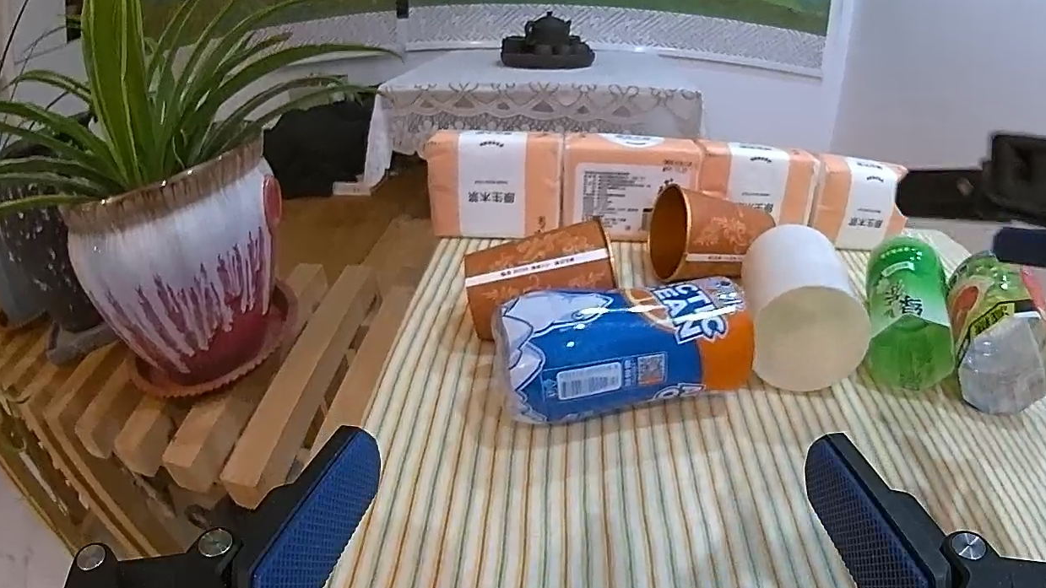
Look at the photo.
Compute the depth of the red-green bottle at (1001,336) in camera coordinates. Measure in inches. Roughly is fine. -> 10 inches
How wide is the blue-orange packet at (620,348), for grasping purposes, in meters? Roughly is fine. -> 0.06 meters
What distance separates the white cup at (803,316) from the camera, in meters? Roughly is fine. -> 0.27 meters
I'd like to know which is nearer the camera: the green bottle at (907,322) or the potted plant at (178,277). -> the potted plant
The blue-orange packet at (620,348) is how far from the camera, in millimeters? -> 240 millimeters
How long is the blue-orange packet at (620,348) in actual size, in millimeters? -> 127 millimeters
